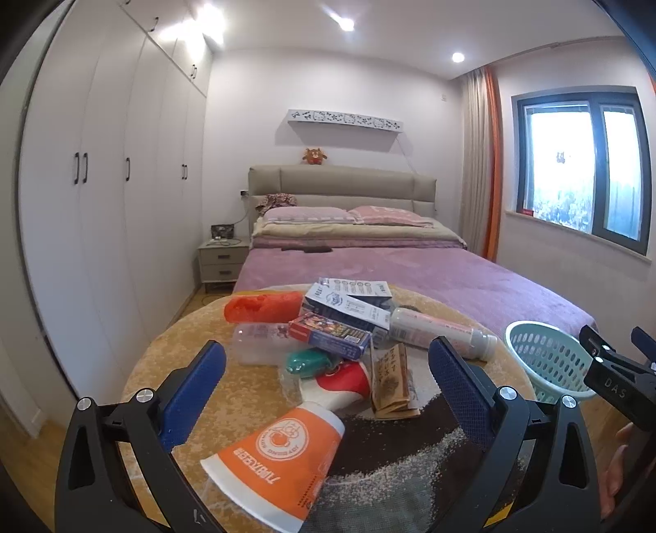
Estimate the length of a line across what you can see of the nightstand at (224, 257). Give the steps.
Real size ≈ 37.4 cm
Edges: (223, 240), (227, 282)
Size in pixels = sqrt((227 - 223)^2 + (282 - 240)^2) = 42 px
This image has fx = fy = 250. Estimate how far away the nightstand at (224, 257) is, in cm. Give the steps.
Distance = focal length * real size / size in pixels = 250 * 37.4 / 42 = 222.6 cm
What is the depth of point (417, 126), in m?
2.373
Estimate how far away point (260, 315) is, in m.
0.365
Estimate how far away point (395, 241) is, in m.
1.836
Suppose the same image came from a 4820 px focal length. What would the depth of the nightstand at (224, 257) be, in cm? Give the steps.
Distance = focal length * real size / size in pixels = 4820 * 37.4 / 42 = 4292.1 cm
